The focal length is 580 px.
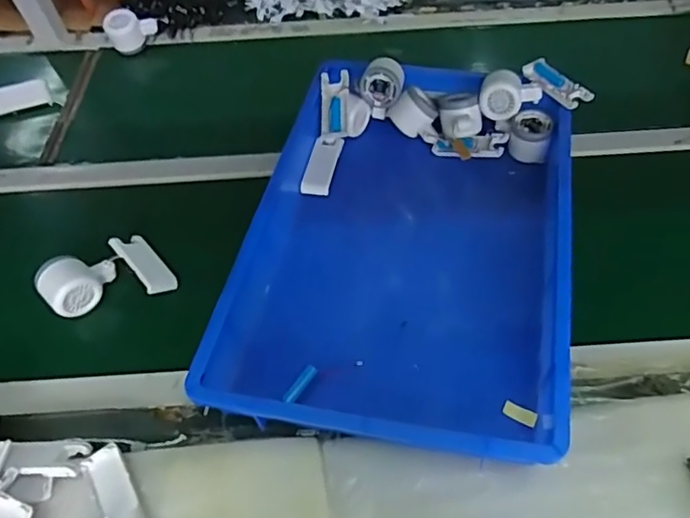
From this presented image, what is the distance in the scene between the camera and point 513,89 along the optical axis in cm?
76.4

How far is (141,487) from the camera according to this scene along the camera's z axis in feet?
1.890

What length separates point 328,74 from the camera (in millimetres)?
832

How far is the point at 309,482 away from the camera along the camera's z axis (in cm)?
56.2

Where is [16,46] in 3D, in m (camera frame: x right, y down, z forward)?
(-0.594, -0.386, 1.094)

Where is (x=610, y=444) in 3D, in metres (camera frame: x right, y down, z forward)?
(0.262, 0.183, 0.550)

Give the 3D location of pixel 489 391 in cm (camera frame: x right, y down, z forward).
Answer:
(15.4, 14.0, 60.1)

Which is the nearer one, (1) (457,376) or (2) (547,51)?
(1) (457,376)

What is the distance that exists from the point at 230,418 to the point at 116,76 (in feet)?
2.233

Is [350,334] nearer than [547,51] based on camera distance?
Yes

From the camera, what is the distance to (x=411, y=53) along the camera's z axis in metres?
1.024

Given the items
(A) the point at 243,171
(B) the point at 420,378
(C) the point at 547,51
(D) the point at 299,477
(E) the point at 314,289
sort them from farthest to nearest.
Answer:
1. (C) the point at 547,51
2. (A) the point at 243,171
3. (E) the point at 314,289
4. (B) the point at 420,378
5. (D) the point at 299,477

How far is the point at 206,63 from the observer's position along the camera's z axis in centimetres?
105.4

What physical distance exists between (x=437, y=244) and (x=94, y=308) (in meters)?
0.438

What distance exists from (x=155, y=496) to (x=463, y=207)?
19.08 inches

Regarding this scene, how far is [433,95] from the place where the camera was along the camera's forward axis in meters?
0.834

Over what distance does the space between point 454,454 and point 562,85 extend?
51.2cm

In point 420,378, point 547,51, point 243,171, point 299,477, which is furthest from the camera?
point 547,51

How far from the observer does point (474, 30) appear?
3.373 ft

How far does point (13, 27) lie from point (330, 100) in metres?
0.679

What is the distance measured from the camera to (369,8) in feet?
3.412

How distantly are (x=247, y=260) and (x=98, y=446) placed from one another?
0.242 metres

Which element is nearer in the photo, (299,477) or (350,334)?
(299,477)
